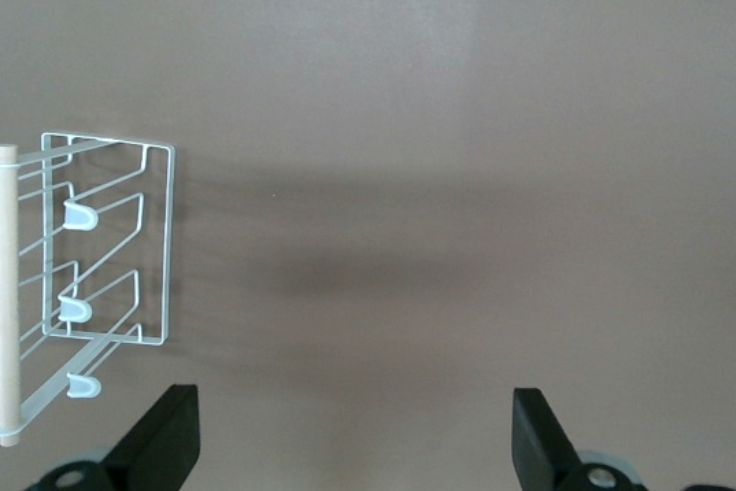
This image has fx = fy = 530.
Operator: Left of the end effector or right of it, where's the rod @ column 6, row 166?
Robot: left
Operator: tcp to the rod @ column 6, row 166 along the approach axis, how far
Roughly is fine. Spell it out.
Robot: nine inches
